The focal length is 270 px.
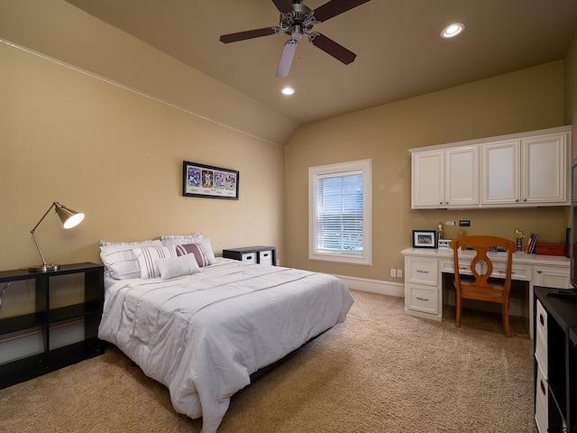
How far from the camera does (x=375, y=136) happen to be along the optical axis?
171 inches

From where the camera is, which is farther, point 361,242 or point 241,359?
point 361,242

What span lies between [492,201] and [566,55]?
1714 mm

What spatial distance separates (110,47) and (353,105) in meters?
3.25

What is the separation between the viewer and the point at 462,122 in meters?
3.63

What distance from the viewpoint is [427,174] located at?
3.59 m

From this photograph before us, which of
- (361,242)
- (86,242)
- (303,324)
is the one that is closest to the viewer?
(303,324)

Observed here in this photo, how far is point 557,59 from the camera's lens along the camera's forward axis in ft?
9.91

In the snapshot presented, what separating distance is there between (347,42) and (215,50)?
4.62 ft

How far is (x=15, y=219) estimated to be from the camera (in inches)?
92.5

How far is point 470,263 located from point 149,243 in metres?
3.66

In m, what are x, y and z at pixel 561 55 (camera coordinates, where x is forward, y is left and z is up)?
(2.96, -3.02, 1.78)

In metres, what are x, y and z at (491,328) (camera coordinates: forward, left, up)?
(2.94, -2.24, -1.24)

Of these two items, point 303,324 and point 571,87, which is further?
point 571,87

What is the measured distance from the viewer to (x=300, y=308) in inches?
88.2

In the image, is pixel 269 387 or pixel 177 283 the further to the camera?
pixel 177 283

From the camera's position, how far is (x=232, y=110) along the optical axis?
408 centimetres

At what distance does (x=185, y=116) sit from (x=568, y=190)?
4569mm

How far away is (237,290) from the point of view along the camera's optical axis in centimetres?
217

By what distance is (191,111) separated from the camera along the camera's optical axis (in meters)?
3.77

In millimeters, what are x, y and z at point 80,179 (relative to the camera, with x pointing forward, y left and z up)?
(2740, 2131, 384)

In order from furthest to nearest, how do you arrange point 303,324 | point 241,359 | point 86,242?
1. point 86,242
2. point 303,324
3. point 241,359

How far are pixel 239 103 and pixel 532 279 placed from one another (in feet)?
13.7
